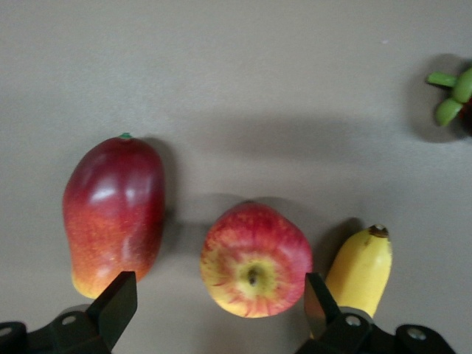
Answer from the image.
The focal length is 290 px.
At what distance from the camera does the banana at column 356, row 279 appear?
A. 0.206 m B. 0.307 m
A
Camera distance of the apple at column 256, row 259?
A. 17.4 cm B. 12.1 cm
A
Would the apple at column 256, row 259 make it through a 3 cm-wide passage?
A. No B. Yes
A
